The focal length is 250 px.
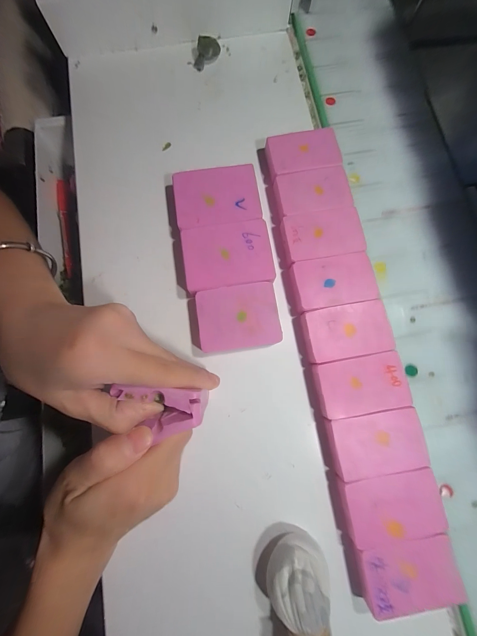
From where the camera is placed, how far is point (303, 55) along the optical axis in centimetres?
28.3

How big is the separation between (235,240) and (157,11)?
26.1cm

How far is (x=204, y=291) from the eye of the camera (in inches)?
8.40

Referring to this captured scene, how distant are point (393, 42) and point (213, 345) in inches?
15.54

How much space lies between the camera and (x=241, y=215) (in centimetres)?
22.5

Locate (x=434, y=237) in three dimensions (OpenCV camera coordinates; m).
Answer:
(0.186, -0.077, 0.237)

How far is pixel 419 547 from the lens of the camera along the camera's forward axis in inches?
7.20

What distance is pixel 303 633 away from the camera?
0.530 ft

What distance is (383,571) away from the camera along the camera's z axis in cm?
17.8

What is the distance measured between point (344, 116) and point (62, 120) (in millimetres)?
340

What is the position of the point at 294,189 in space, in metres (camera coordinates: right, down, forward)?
(0.052, -0.120, 0.233)

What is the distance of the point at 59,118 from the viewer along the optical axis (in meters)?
0.313

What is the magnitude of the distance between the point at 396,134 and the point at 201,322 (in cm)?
27.9

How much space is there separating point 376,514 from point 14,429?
0.358 m

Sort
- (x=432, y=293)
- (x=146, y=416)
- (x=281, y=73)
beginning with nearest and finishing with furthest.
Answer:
(x=146, y=416) → (x=432, y=293) → (x=281, y=73)

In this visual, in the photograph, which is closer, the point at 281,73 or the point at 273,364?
the point at 273,364

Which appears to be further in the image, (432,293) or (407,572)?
(432,293)

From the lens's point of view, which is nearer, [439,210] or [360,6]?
[439,210]

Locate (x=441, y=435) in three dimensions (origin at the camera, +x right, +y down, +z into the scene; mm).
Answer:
(168, 97, 206)

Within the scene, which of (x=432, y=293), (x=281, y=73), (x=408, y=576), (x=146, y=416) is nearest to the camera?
(x=146, y=416)

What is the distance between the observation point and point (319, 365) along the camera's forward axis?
0.206m

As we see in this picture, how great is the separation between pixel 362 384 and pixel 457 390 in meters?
0.086

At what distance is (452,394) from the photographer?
0.211 metres
